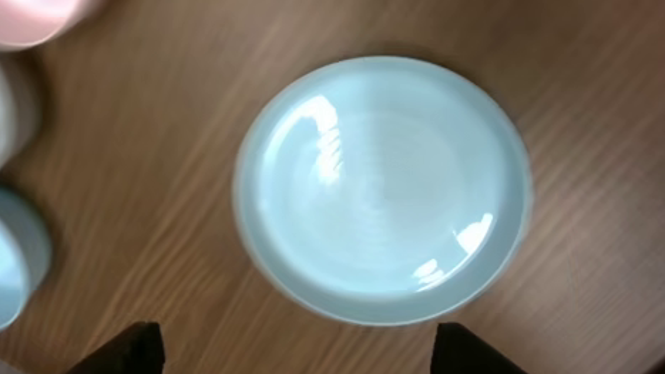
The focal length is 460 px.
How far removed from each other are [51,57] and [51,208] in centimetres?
11.8

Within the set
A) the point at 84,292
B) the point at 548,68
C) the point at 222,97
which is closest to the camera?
the point at 548,68

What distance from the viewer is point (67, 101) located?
0.31m

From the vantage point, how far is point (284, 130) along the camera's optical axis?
0.31 m

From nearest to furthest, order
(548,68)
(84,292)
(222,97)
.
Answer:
1. (548,68)
2. (222,97)
3. (84,292)

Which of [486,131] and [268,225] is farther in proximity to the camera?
[268,225]

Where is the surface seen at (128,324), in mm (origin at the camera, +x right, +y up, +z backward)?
(-173, -117, -378)

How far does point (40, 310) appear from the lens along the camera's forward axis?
0.38 m

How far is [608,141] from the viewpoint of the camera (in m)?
0.29

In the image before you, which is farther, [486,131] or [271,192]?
[271,192]

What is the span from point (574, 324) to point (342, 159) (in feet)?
0.66

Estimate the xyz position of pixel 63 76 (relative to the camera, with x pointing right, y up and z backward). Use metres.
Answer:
(-0.189, 0.078, -0.306)

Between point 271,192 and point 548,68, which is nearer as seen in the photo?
point 548,68

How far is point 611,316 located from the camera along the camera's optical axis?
1.102ft

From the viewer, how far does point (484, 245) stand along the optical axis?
12.63 inches

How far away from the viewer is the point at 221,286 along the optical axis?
1.166ft

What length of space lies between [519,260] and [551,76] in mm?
124

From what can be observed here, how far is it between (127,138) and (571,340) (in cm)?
34.9

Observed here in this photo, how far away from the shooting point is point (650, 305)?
1.084 ft

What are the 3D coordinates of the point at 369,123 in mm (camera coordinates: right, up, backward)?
(23, 41, -300)

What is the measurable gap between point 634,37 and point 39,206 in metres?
0.42

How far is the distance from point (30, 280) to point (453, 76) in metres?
0.33

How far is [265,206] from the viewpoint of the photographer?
326 mm
